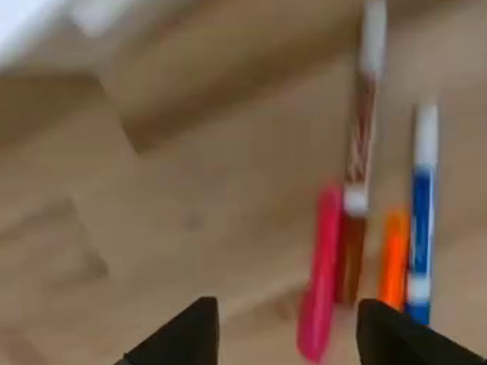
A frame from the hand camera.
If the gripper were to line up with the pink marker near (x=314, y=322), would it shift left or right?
right
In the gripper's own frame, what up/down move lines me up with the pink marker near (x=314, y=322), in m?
down: 0.058 metres
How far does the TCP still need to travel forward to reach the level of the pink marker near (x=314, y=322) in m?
about 0.104 metres
